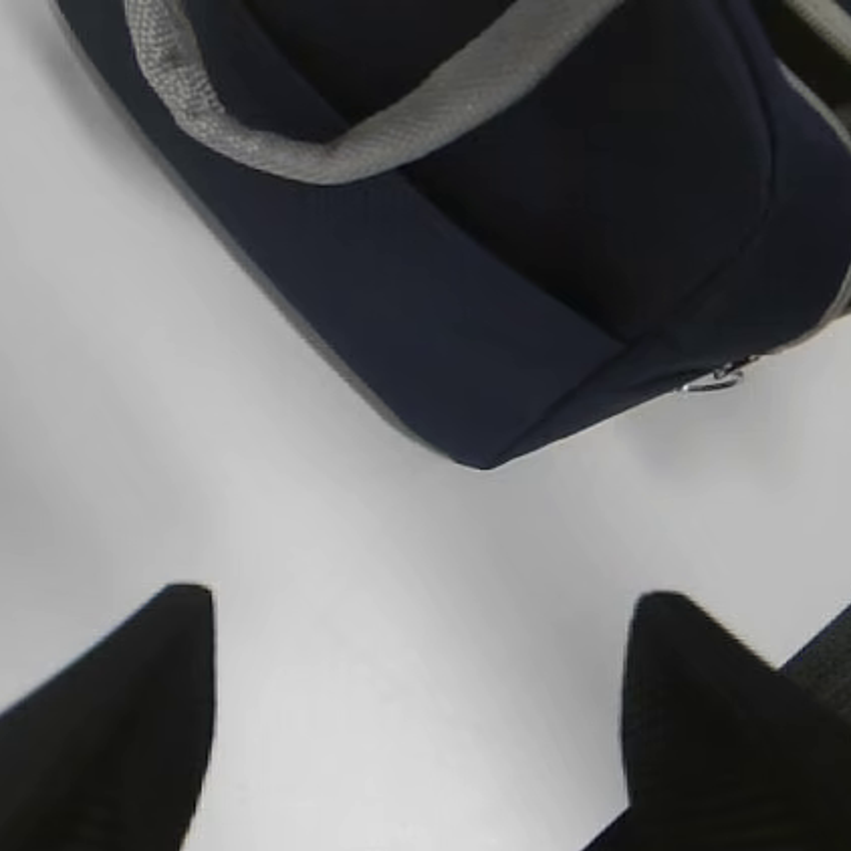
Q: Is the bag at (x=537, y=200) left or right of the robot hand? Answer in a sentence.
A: Compared with the jaws, the bag at (x=537, y=200) is off to the right.
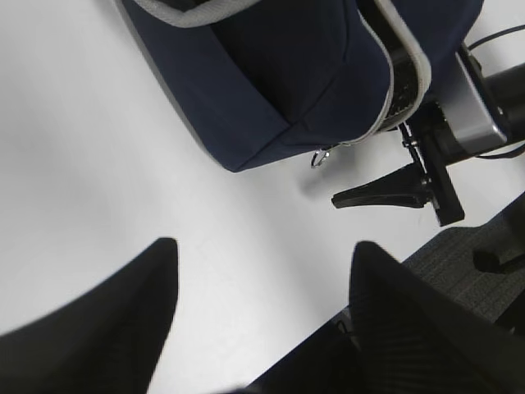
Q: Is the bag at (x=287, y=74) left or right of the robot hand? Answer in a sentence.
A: Compared with the jaws, the bag at (x=287, y=74) is off to the right.
